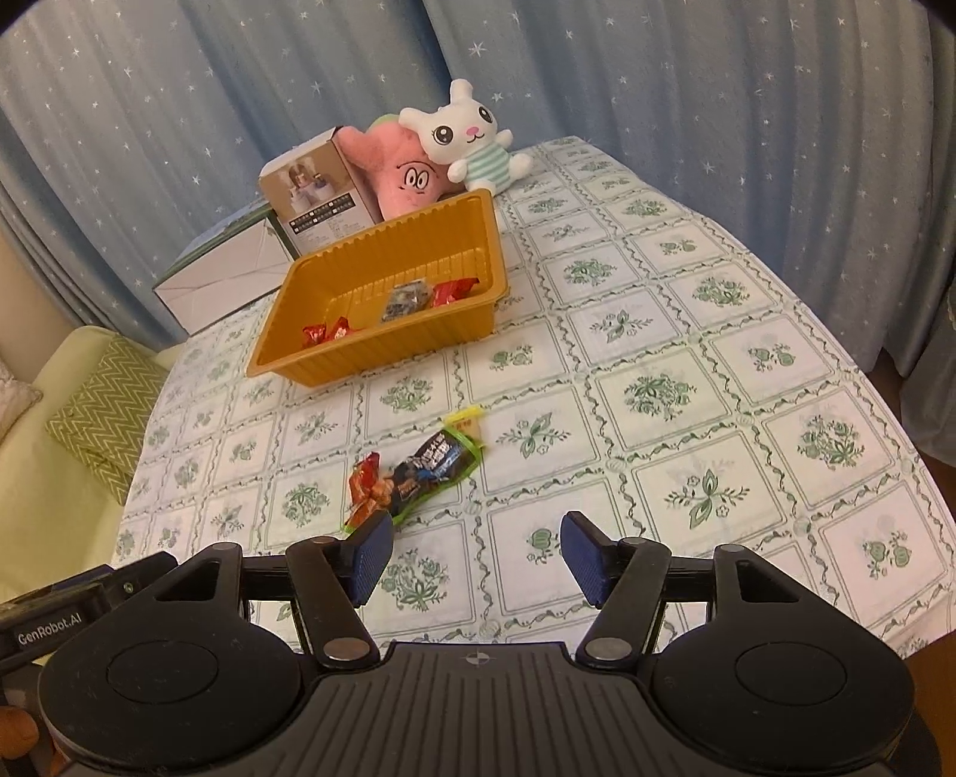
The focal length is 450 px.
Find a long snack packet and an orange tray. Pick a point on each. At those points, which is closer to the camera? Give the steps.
Long snack packet: pixel (449, 454), depth ≈ 32.0 cm
Orange tray: pixel (446, 241), depth ≈ 50.1 cm
Depths: 32.0 < 50.1
Closer: long snack packet
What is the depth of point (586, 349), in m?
0.361
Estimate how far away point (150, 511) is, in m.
0.428
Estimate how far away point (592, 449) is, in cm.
30.0
